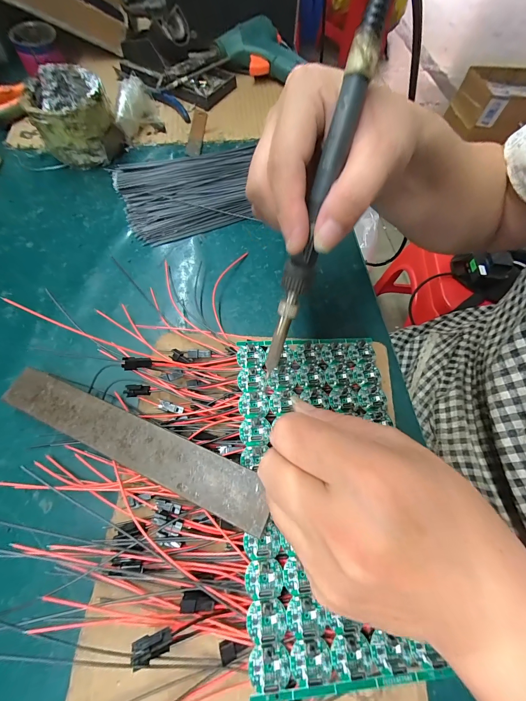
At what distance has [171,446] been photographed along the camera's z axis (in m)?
0.185

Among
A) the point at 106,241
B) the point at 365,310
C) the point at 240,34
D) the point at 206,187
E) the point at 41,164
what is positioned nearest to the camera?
the point at 365,310

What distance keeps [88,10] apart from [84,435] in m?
0.642

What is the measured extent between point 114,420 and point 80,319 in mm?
123

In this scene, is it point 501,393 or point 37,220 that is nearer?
point 501,393

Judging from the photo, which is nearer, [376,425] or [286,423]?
[286,423]

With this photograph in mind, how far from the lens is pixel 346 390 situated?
219 millimetres

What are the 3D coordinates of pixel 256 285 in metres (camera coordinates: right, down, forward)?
(-0.007, -0.063, 0.283)

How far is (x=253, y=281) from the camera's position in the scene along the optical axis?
0.285 metres

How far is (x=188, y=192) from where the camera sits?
327mm

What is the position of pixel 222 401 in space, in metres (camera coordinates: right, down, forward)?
(-0.030, 0.038, 0.219)

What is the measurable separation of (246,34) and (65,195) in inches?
13.51

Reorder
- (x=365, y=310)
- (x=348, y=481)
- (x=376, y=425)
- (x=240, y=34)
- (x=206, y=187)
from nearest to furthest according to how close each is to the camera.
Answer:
(x=348, y=481) → (x=376, y=425) → (x=365, y=310) → (x=206, y=187) → (x=240, y=34)

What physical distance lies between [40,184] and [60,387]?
0.943 ft

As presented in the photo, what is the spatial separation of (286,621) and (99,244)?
34.4 cm

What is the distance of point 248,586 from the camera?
0.166 metres

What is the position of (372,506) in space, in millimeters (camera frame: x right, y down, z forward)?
(37, 52, 99)

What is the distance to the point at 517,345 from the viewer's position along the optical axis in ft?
0.640

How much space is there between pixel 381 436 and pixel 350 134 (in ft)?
0.497

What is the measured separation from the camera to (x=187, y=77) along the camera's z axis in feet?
1.348

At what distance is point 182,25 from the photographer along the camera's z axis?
15.65 inches

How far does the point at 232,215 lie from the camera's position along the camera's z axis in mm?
317

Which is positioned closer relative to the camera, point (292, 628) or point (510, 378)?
point (292, 628)
